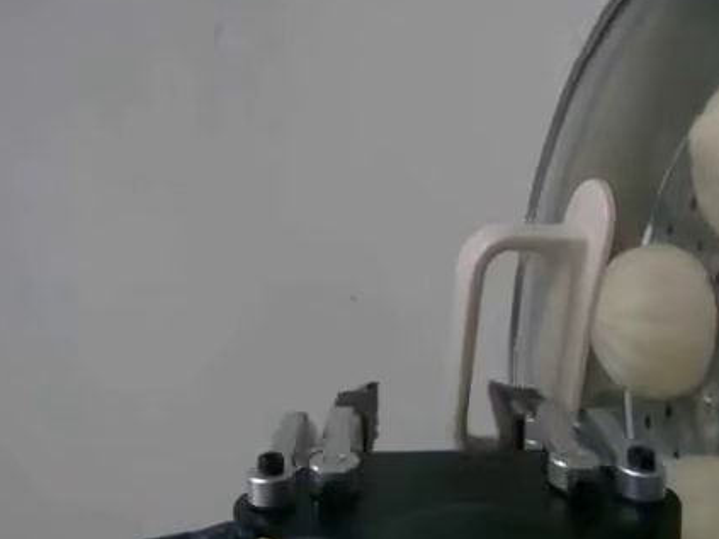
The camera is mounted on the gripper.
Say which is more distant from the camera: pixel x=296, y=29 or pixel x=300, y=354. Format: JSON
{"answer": "pixel x=300, y=354"}
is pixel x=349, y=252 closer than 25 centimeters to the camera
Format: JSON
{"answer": false}
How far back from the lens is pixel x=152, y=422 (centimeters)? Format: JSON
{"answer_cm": 56.9}
